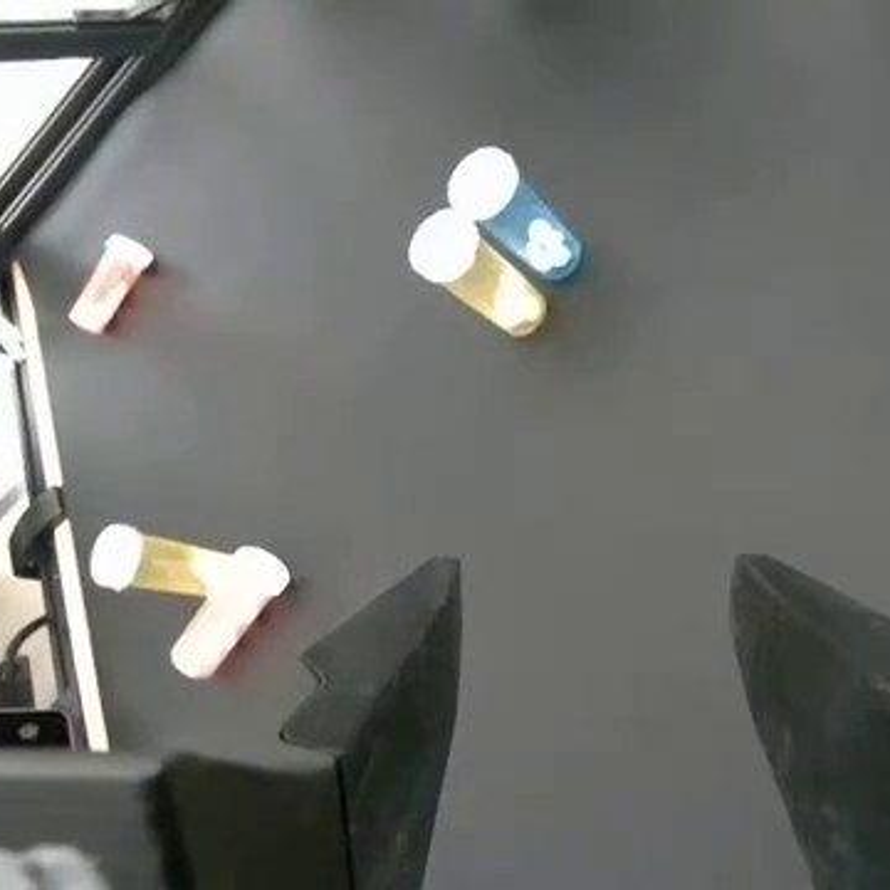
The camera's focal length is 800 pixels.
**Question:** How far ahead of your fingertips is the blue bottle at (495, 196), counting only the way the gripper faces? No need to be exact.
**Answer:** 8 inches

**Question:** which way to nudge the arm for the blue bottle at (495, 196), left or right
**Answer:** left

